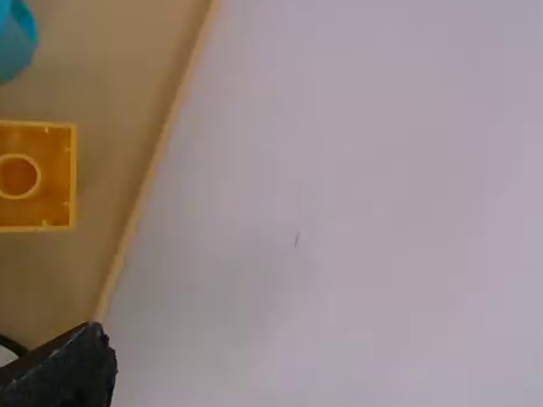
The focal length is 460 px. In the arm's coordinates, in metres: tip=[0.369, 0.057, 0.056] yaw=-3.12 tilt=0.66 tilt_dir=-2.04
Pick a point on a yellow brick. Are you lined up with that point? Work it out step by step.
Yellow brick: pixel (14, 177)
Spot straight below the gripper: (249, 297)
Error right in the picture ≈ -0.075 m
Error up in the picture ≈ 0.041 m
Picture right, in the arm's axes = (cos(yaw), sin(yaw)) = (cos(-3.12), sin(-3.12)) = (-1.000, -0.022)
Picture up, in the arm's axes = (-sin(yaw), cos(yaw)) = (0.022, -1.000)
Move = error right × picture right + error up × picture up = -0.075 × (-1.000, -0.022) + 0.041 × (0.022, -1.000) = (0.076, -0.039) m
Target = tip + move = (0.369, 0.057) + (0.076, -0.039) = (0.445, 0.018) m
Length of the move = √(0.076² + (-0.039)²) = 0.085 m
Lined up (within 0.02 m)? 0.085 ≥ 0.02, so no
